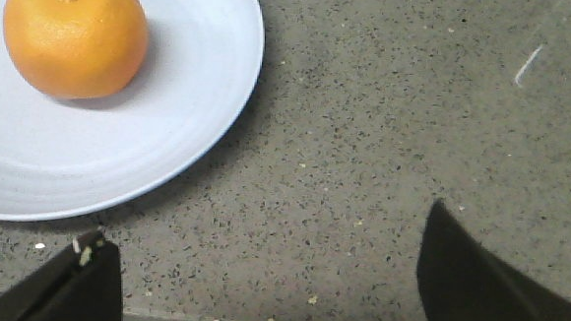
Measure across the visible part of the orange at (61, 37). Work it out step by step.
Real span ~ 6.9 cm
Endpoints: (9, 51), (145, 17)
Span in pixels = sqrt((145 - 9)**2 + (51 - 17)**2) = 140 px
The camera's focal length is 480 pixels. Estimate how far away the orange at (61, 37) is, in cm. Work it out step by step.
Depth = focal length * real span / span in pixels = 480 * 6.9 / 140 = 23.7 cm
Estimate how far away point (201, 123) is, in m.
0.27
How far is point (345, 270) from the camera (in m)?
0.24
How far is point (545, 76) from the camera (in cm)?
31.3
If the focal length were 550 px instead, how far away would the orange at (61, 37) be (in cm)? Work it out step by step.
Depth = focal length * real span / span in pixels = 550 * 6.9 / 140 = 27.1 cm
